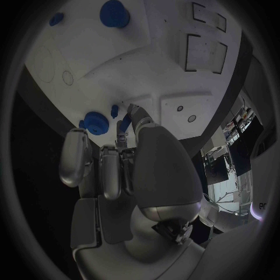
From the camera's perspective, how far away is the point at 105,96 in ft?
0.411

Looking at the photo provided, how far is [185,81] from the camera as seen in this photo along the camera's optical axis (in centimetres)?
10.5

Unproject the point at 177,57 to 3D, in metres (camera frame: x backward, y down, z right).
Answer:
(-0.078, -0.092, 0.055)

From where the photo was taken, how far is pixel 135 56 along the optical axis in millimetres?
81

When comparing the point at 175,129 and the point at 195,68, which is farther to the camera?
the point at 175,129

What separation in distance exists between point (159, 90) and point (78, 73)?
5.07 inches

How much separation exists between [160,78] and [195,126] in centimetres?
15.9

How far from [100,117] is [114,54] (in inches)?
4.27

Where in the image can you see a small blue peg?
[125,124]

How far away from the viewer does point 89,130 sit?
0.164m

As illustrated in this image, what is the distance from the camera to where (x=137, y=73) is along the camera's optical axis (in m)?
0.101

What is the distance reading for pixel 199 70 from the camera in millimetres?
86

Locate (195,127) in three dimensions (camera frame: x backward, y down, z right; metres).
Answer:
(-0.189, -0.029, 0.163)

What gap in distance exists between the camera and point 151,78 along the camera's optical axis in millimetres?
107

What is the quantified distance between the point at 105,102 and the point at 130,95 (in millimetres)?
50

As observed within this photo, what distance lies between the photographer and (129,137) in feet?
0.763

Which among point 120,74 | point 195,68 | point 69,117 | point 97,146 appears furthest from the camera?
point 97,146
